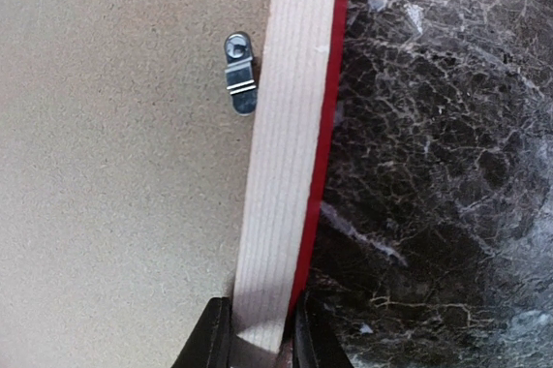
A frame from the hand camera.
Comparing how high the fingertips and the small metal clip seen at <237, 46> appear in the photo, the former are lower.
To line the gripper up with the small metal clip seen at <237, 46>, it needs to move 0.7 centimetres to the left.
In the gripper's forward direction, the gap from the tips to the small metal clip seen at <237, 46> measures 3.4 centimetres.
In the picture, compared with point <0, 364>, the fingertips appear higher.
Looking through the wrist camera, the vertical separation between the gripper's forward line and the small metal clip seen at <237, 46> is 7.2 centimetres up.
